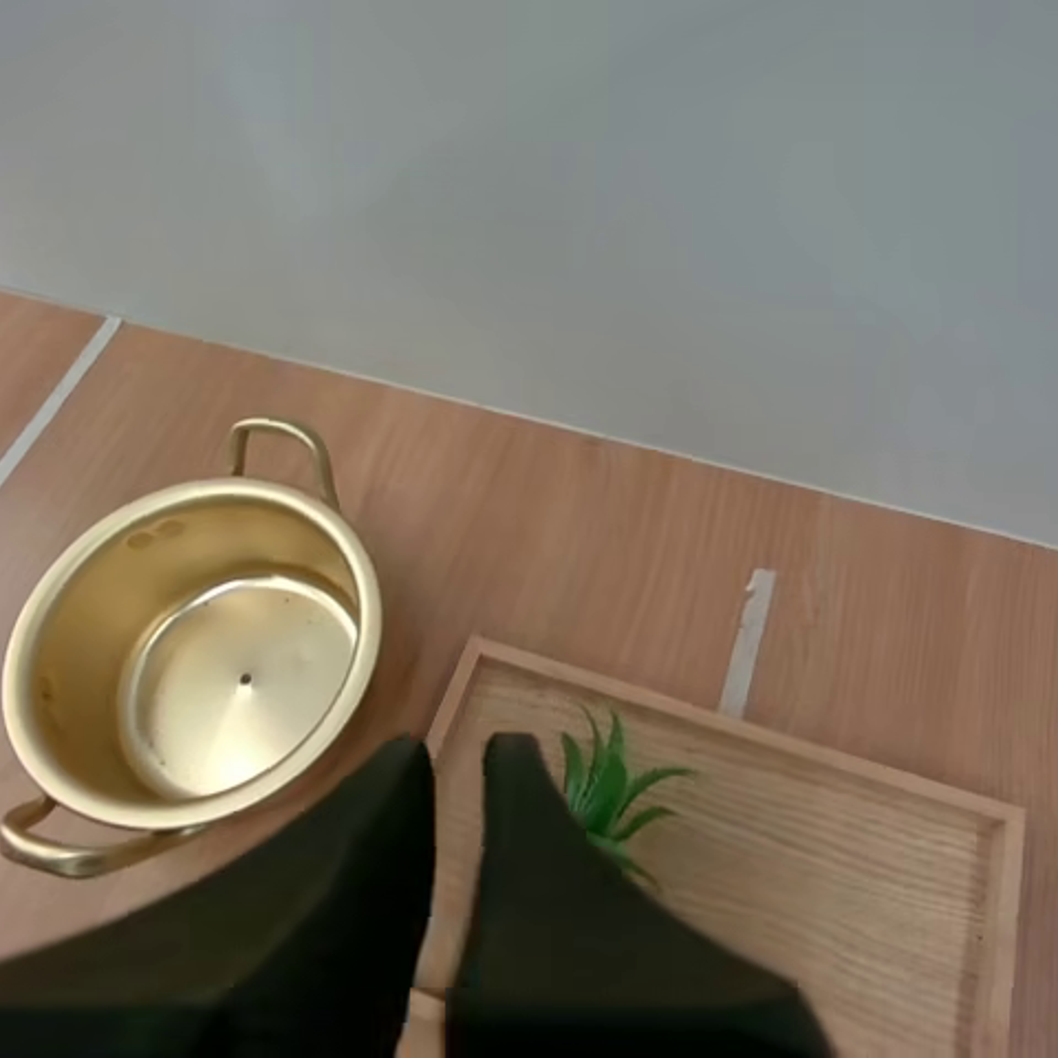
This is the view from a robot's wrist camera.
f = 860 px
### For the wooden tray at (856,876), the stationary target, which direction must the gold pot at (190,651) be moved horizontally in the image?
Right

### Fingers open to 0.1 m. Is the gold pot at (190,651) too wide for them? True or false?
True

### In the image, going from the wooden tray at (856,876) to the gold pot at (190,651), is the direction up or down?
Up

